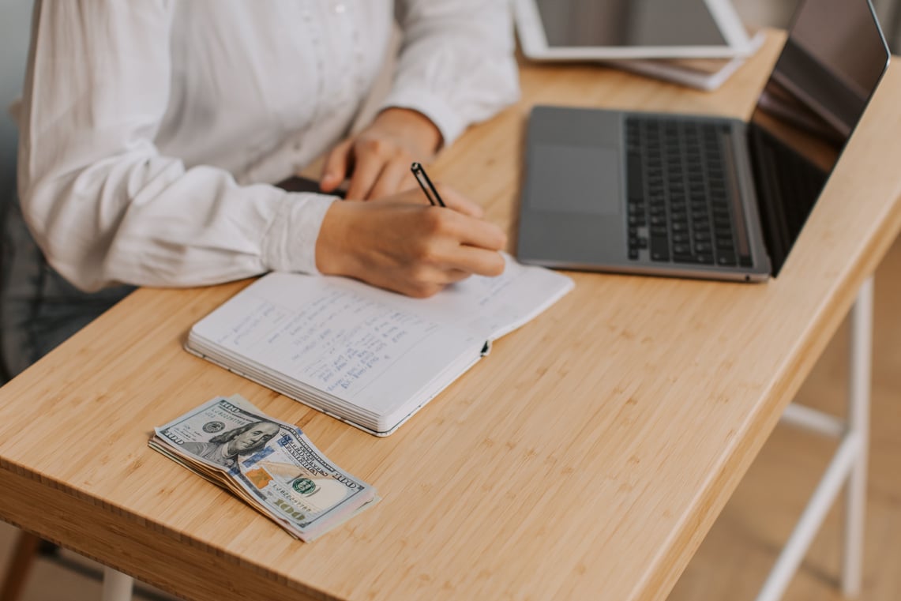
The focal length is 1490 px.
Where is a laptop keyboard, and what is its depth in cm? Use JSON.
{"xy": [681, 193], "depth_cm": 129.6}
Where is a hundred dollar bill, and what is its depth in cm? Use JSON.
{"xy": [265, 466], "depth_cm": 102.2}
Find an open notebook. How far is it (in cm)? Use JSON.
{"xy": [366, 337], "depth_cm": 112.6}
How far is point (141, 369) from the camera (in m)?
1.112
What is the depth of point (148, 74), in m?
1.202
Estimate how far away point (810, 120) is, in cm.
125.1
